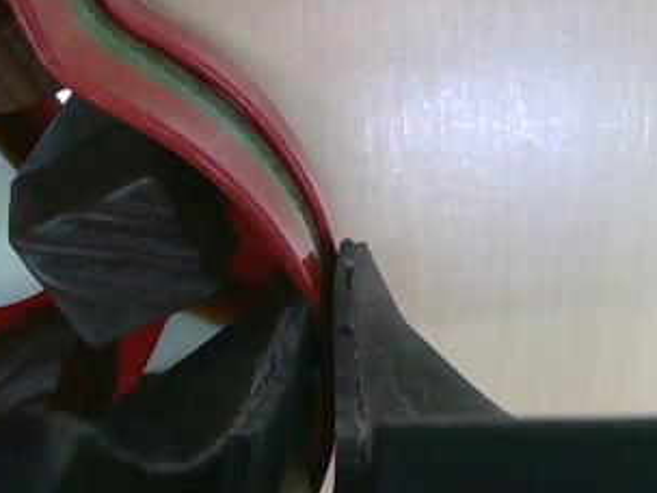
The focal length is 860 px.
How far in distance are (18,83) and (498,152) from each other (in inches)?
3.39

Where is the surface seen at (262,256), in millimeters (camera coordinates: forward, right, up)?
(137, -10, -1)

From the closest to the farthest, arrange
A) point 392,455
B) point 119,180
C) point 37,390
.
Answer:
point 392,455 → point 119,180 → point 37,390

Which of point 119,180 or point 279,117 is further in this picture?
point 279,117

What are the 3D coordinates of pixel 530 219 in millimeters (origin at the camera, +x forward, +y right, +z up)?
(166, 40, 5)

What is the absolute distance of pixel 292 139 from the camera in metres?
0.15

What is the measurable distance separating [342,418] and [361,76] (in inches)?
3.32

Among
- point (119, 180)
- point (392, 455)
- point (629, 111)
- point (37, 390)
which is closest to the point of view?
point (392, 455)

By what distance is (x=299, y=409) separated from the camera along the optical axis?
96 mm

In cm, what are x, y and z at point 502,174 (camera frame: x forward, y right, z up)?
(16.2, 3.3, 1.4)

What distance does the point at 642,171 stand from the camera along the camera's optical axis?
16.4 centimetres

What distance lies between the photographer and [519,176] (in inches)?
6.39

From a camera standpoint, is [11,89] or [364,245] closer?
[11,89]

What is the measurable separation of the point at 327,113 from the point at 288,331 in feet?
0.19

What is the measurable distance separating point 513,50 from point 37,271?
8.9 centimetres

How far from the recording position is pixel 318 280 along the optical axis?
0.417 feet

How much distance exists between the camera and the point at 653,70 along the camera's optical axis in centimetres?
15.6

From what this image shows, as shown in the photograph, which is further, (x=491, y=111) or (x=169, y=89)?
(x=491, y=111)

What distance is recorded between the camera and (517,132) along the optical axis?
15.9 cm

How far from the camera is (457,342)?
176 mm

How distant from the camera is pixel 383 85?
0.499 ft

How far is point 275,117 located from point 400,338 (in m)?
0.06
